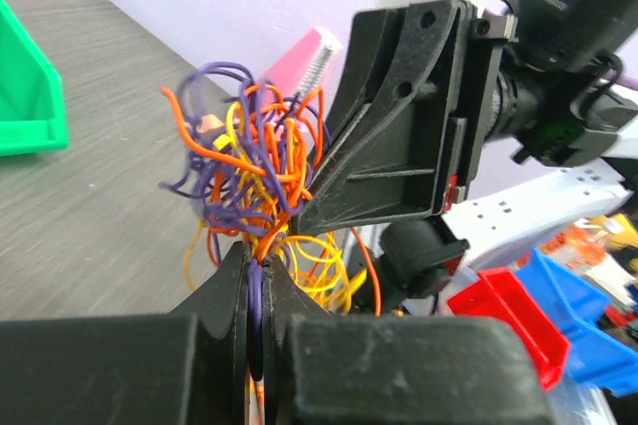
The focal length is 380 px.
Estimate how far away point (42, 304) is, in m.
0.298
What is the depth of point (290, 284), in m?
0.104
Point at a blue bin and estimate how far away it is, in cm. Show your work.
Position in the image: (603, 365)
Endpoints: (541, 253), (621, 396)
Span in pixels = √((621 - 541)² + (396 - 253)²) = 164 px
Physical span ≈ 28.0 cm
Depth = focal length · physical span / span in pixels = 380 · 28.0 / 164 = 64.9 cm
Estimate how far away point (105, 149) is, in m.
0.443
